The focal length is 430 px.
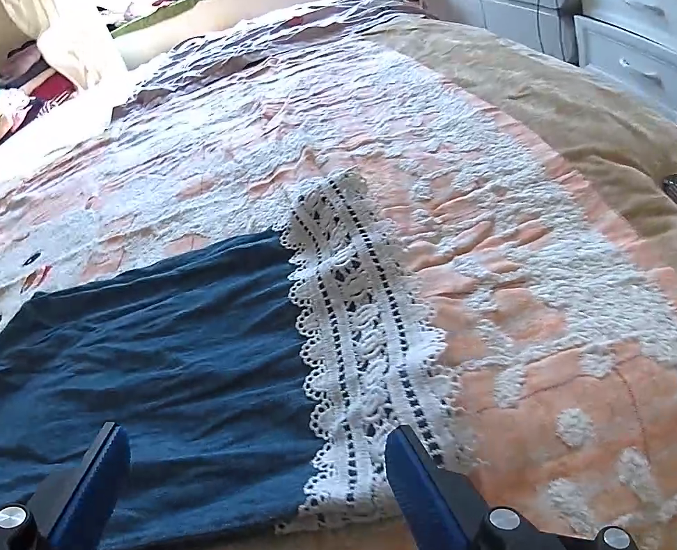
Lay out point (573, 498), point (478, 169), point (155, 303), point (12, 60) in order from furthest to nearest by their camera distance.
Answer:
point (12, 60)
point (478, 169)
point (155, 303)
point (573, 498)

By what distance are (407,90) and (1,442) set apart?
0.515 m

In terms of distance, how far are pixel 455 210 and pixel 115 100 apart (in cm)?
120.4

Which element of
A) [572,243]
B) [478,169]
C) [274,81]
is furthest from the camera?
[274,81]

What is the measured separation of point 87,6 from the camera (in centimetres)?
196.8

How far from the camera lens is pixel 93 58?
211.1 centimetres

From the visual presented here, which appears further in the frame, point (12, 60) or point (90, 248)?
point (12, 60)

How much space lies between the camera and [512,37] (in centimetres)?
138.2

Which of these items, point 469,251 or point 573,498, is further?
point 469,251

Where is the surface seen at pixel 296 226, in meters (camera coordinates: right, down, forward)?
(-0.026, -0.031, 0.272)

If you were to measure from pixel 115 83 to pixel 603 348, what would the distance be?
179.0cm

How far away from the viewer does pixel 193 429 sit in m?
0.185

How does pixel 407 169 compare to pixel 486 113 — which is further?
pixel 486 113

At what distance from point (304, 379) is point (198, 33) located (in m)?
2.957

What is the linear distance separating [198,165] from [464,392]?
15.59 inches

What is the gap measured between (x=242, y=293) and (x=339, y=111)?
29.4 cm

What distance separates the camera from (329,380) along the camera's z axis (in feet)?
0.624

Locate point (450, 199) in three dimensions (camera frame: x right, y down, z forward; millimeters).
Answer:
(80, -54, 293)

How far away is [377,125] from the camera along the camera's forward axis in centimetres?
40.9

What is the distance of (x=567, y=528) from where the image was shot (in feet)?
0.399

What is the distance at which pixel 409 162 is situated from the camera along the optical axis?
1.091ft

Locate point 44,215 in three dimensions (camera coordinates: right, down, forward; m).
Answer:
(-0.440, -0.105, 0.538)

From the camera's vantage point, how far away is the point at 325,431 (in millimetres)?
172
